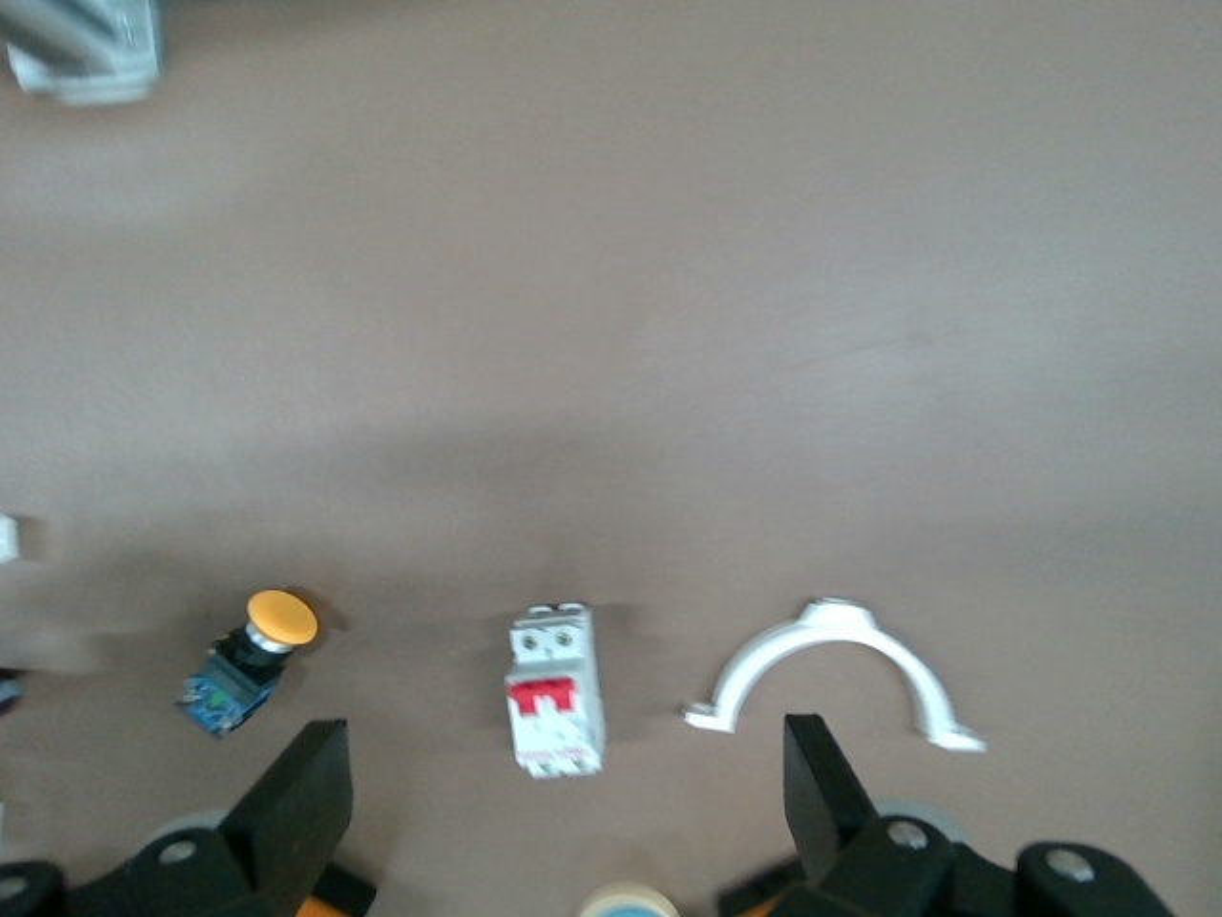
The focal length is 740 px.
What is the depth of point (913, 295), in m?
0.388
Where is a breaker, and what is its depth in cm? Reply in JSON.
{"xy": [554, 696], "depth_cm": 35.0}
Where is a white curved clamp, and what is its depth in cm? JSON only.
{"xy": [829, 619], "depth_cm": 39.4}
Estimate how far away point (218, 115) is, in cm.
40.0
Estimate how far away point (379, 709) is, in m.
0.424
